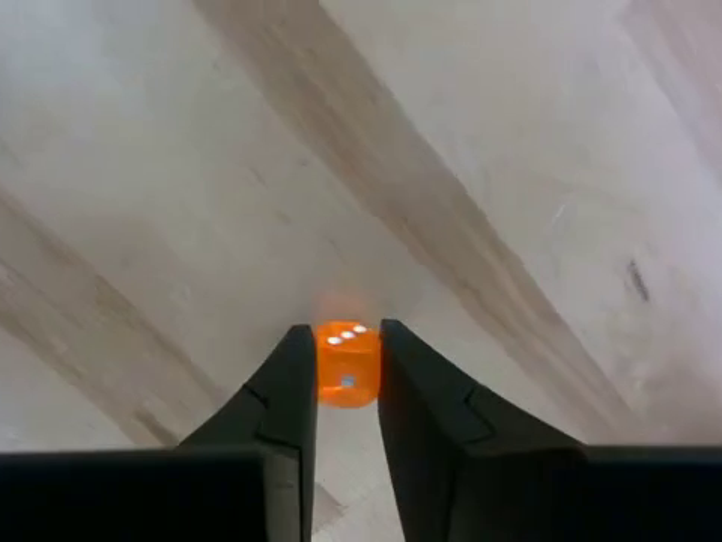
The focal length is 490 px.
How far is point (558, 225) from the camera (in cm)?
11.7
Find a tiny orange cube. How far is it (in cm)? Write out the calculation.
Location: (346, 341)
Endpoints: (348, 321), (348, 407)
Size in the image = 407 - 321 = 86 px
True size ≈ 1.9 cm
Distance from the camera = focal length · true size / size in the image = 490 · 1.9 / 86 = 10.8 cm
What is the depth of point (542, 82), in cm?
10.8
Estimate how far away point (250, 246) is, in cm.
11.5
